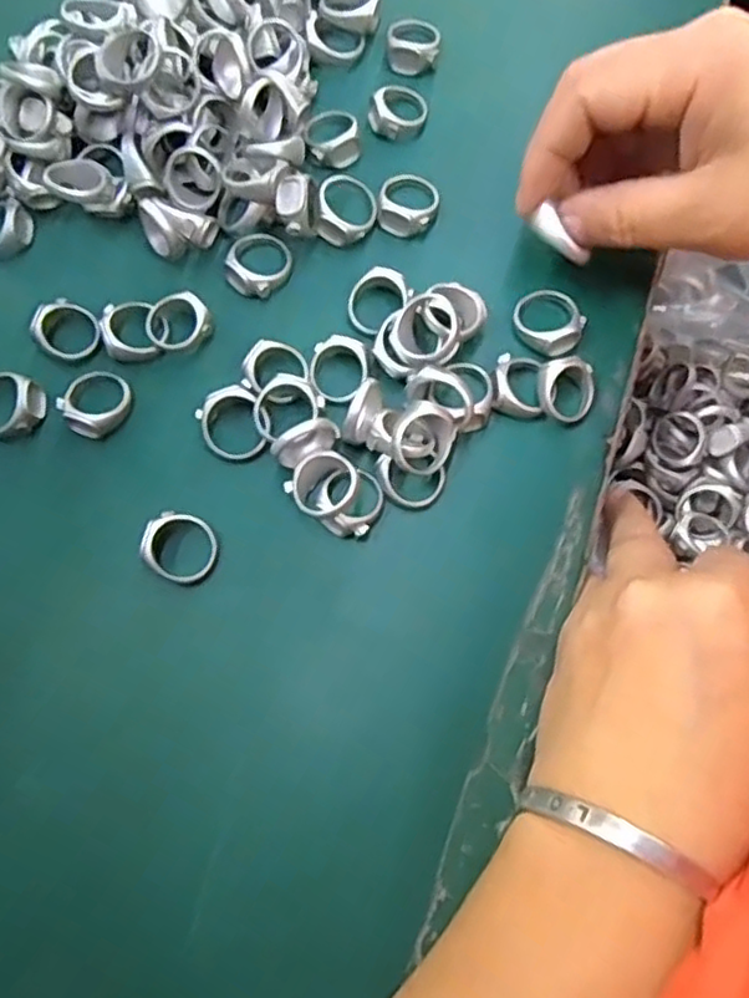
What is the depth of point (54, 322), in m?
0.28
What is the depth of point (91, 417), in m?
0.27
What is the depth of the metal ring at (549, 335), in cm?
28.4
